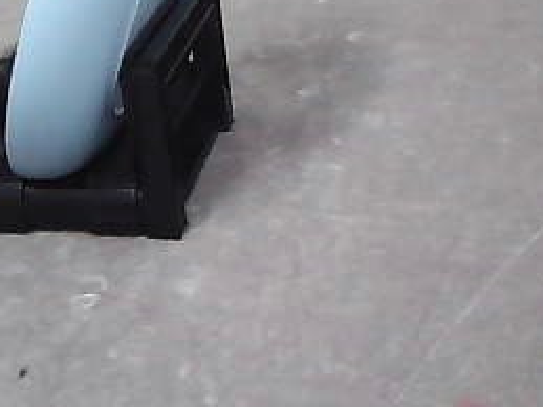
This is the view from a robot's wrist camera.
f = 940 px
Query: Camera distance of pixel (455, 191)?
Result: Pixel (455, 191) sits about 42.0 centimeters away.
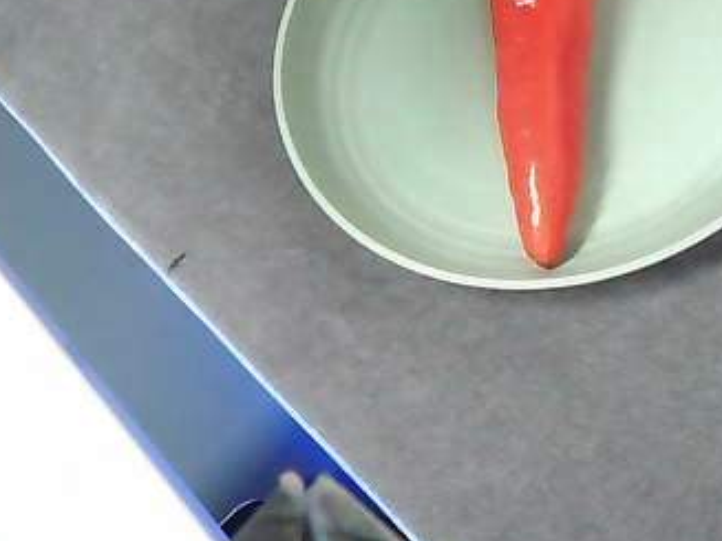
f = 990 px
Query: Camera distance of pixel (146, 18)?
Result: Pixel (146, 18) sits about 44.3 centimeters away.
